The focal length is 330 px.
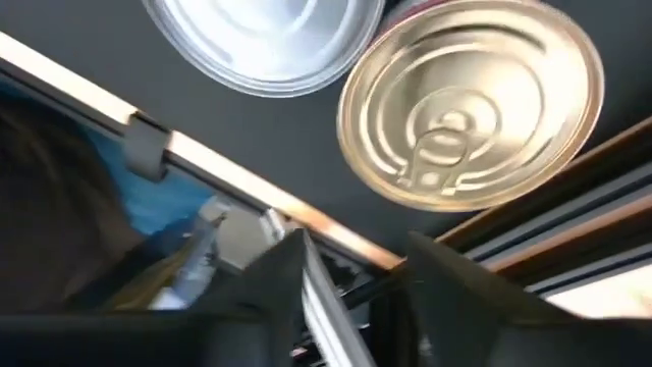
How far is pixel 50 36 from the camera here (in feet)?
0.571

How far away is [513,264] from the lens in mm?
231

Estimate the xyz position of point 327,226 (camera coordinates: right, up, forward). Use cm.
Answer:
(0.1, -3.1, 24.4)

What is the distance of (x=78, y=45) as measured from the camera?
174mm

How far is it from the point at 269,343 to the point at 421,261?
47 millimetres

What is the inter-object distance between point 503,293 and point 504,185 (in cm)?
9.0

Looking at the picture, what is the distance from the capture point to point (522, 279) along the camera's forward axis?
0.788ft

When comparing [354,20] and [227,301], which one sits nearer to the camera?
[227,301]

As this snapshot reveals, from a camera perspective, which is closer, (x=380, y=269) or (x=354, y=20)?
(x=354, y=20)

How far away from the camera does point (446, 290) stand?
7.8cm

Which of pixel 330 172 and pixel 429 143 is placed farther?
pixel 330 172

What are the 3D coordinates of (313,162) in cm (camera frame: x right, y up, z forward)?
(-0.8, 1.4, 20.2)

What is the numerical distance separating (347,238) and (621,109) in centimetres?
17.1

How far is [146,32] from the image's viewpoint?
0.162 metres

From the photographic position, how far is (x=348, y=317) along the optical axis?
0.246 metres

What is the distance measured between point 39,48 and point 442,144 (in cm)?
21.8

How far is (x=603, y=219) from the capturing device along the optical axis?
7.20 inches
